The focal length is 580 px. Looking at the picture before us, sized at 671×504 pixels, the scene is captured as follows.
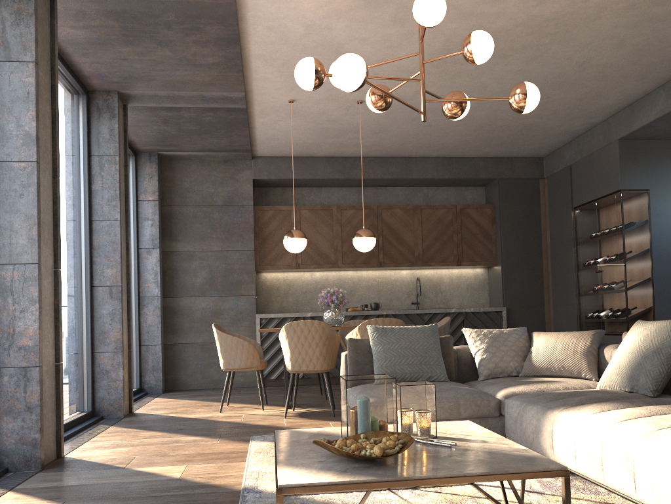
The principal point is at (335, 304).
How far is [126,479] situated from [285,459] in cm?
145

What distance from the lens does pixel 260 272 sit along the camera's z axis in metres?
8.11

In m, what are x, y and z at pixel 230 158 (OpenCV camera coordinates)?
(-1.37, -1.92, 7.61)

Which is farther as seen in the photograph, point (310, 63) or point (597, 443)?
point (310, 63)

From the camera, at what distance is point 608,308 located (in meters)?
6.75

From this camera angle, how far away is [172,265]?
24.7 feet

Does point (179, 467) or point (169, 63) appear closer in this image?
point (179, 467)

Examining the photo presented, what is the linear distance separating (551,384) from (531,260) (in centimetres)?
475

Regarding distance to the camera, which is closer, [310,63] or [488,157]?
[310,63]

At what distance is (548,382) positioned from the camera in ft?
12.3

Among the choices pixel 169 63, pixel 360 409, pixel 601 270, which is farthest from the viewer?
pixel 601 270

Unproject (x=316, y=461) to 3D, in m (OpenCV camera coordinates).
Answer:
(-0.07, 0.55, 2.03)

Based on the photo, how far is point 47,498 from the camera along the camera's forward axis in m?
2.79

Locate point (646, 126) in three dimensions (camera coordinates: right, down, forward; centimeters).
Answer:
(326, -186, 607)

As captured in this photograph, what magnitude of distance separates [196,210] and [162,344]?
180 centimetres

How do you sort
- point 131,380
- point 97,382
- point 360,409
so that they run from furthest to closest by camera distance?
point 131,380 → point 97,382 → point 360,409

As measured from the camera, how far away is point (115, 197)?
5.31 metres

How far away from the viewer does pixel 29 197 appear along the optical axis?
134 inches

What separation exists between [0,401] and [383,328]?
245cm

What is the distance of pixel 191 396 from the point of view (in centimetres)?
676

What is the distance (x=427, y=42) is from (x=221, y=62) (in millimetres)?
1710

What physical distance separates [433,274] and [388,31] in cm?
439

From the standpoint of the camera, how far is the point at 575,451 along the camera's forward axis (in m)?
2.63
